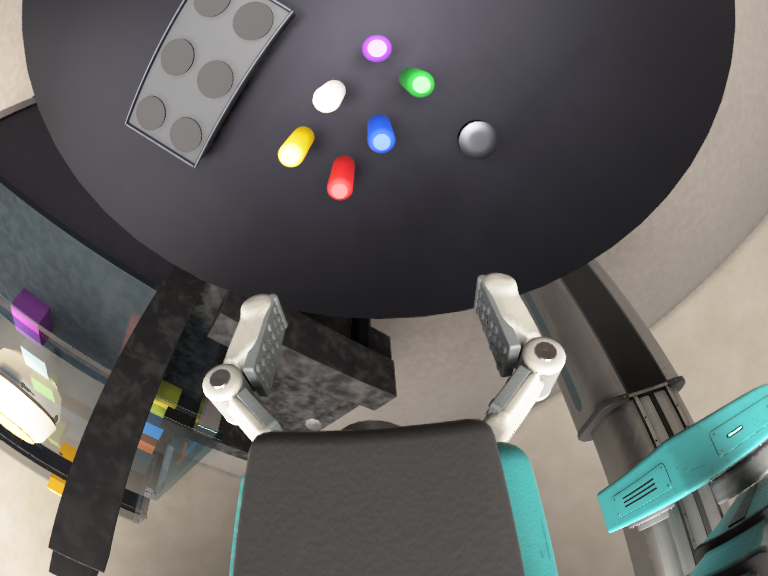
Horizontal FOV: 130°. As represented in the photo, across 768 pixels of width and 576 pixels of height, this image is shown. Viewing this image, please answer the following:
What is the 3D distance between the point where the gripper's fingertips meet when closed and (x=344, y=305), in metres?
0.453

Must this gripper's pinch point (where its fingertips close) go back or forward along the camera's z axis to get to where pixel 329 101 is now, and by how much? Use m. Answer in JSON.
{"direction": "forward", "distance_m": 0.166}

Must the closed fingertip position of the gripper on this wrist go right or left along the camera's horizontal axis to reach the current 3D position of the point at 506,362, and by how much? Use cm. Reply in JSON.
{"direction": "right", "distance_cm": 3.8}

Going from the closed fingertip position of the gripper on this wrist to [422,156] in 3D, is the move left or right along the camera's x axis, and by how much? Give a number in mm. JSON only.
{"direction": "right", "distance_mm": 52}

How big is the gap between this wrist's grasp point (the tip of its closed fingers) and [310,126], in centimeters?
33.9

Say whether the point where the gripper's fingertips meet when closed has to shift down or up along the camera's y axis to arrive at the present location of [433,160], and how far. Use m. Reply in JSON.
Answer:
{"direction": "up", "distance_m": 0.169}

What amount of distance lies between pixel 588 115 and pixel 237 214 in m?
0.518

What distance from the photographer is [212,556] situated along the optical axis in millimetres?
2369

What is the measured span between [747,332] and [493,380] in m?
1.828

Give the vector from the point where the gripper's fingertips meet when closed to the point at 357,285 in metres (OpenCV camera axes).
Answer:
(-0.040, -0.008, 0.421)

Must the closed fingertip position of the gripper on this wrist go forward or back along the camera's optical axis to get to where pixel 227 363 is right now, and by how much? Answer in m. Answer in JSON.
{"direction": "back", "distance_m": 0.029}

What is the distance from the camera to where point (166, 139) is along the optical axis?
33.6 cm

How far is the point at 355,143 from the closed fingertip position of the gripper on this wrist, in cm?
33.3

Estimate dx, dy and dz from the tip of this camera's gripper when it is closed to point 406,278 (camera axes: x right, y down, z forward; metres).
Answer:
(0.038, -0.019, 0.417)

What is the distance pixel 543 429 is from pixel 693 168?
6.714 feet

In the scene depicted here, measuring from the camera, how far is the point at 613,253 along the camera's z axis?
1.461 metres

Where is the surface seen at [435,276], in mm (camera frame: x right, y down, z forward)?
(83, -18, 537)

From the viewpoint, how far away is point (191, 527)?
2452mm

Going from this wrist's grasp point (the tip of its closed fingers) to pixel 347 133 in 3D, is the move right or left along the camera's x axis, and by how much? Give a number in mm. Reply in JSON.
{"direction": "left", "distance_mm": 43}

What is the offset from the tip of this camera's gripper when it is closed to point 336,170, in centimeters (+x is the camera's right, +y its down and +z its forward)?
(-5.1, -13.7, 24.3)
